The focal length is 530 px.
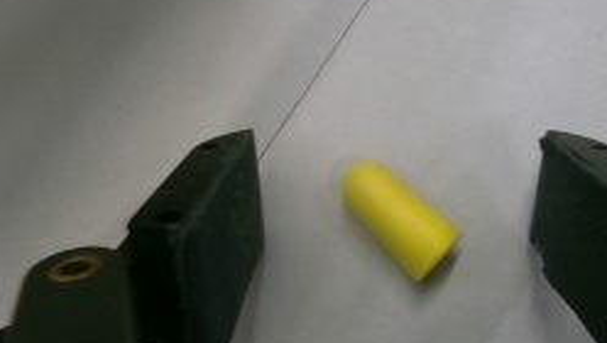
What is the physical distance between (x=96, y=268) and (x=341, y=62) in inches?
2.88

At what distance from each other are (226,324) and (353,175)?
0.127ft

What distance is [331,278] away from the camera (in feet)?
0.339

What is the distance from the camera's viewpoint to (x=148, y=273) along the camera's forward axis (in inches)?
2.62

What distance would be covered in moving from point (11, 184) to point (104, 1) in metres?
0.045

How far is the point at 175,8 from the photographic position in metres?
0.126

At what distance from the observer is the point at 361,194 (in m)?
0.099

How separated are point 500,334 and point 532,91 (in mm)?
54

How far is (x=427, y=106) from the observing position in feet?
0.377

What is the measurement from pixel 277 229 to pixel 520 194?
0.167 feet

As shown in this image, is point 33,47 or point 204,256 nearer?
point 204,256

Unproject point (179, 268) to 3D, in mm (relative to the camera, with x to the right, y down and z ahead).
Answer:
(-15, 12, 65)

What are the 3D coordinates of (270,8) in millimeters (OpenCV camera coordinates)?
(-7, -36, 125)

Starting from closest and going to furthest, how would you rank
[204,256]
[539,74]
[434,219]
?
[204,256]
[434,219]
[539,74]

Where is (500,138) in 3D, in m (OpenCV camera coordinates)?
(0.043, -0.007, 0.112)

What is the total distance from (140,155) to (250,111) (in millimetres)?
24

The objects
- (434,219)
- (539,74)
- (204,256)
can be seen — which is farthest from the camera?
(539,74)

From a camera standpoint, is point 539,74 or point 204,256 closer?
point 204,256

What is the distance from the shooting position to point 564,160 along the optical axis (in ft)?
0.266

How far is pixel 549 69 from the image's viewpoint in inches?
4.60

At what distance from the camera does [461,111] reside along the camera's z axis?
114 mm

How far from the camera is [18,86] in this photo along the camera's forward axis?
0.395 ft
